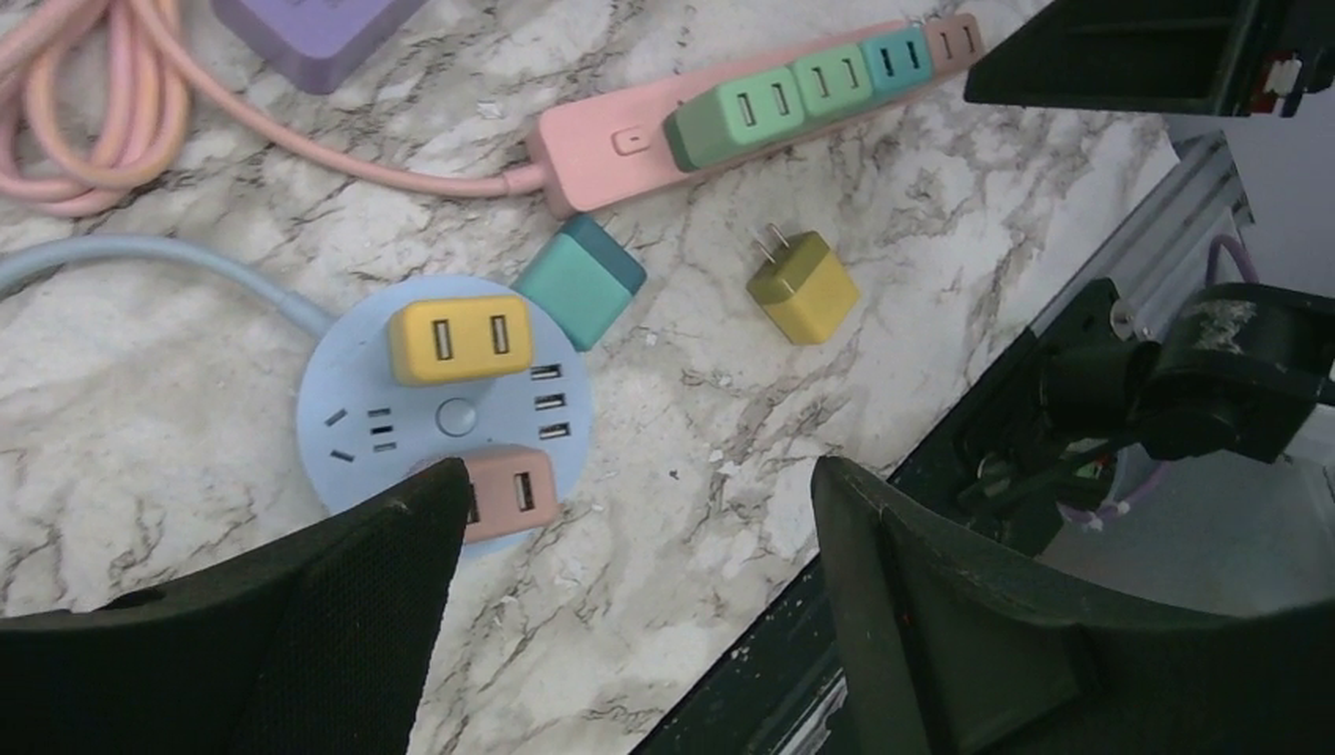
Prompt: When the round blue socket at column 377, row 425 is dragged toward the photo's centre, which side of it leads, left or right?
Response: Right

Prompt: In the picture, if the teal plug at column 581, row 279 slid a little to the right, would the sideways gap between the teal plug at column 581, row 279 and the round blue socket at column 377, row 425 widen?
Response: Yes

